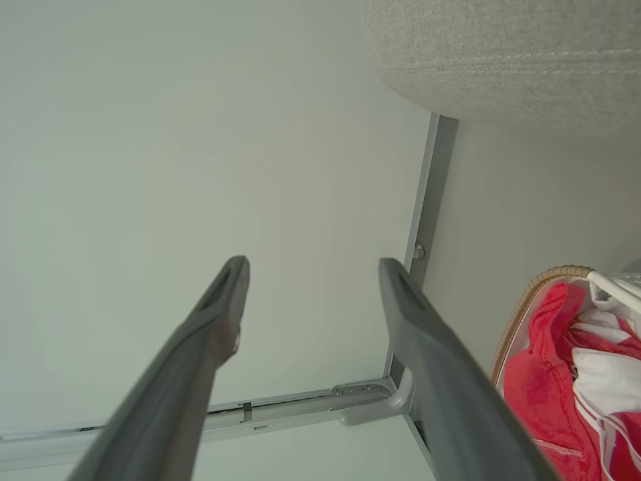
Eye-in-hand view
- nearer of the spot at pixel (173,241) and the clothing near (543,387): The clothing near (543,387)
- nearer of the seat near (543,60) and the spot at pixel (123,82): The seat near (543,60)
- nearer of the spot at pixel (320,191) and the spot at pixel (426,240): The spot at pixel (320,191)
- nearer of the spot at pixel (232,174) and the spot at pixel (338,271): The spot at pixel (232,174)
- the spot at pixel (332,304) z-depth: 0.81 meters
